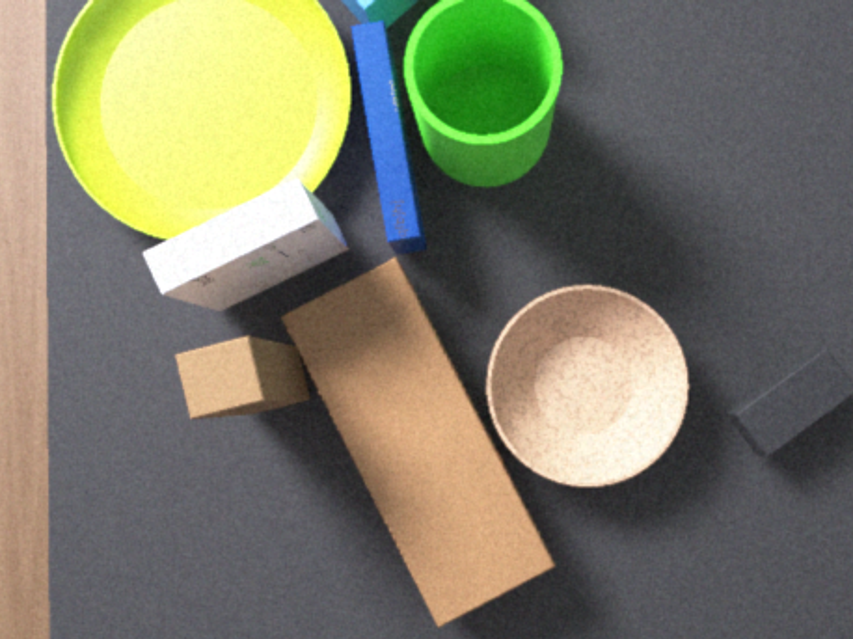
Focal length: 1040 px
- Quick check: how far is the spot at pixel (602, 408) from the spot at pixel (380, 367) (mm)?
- 128 mm.
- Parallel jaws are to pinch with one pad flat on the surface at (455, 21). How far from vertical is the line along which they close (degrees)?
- 90°.
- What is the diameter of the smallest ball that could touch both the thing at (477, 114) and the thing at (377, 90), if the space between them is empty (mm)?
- 8 mm.
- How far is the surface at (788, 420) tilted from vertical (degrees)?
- 90°.
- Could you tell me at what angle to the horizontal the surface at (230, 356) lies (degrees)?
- 0°.
